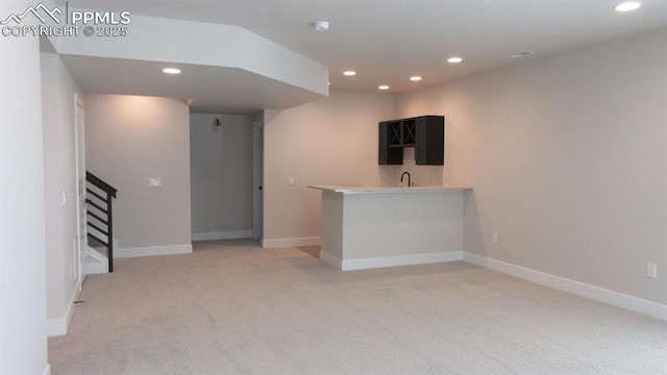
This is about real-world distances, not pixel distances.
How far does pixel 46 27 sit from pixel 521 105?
4.80m

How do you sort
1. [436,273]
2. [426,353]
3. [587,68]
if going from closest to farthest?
[426,353] → [587,68] → [436,273]

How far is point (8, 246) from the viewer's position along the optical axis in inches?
81.0

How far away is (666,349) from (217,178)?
6746 millimetres

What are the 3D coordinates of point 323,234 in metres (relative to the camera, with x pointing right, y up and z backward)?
(-0.14, -0.65, -6.54)

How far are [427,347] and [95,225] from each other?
479cm

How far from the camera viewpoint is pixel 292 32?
4.35 m

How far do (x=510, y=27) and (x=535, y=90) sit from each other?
5.08ft

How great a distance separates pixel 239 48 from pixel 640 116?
3.70 metres

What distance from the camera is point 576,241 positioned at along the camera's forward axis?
4.98m

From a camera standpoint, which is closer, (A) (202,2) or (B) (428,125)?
(A) (202,2)

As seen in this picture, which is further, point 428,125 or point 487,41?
point 428,125

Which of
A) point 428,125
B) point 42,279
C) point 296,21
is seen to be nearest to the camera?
point 42,279

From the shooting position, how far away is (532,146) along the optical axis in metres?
5.48

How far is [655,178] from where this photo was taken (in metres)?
4.24

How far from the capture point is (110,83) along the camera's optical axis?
16.5 ft

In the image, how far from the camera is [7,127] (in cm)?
206

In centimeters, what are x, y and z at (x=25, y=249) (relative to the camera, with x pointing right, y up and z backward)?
(-152, -31, -234)

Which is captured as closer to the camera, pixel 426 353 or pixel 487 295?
pixel 426 353

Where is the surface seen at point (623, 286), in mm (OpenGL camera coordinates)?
(2766, -949, -4527)

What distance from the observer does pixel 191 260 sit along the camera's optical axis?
6.46 meters

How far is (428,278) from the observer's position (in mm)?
5562

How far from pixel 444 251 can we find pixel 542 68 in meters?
2.68
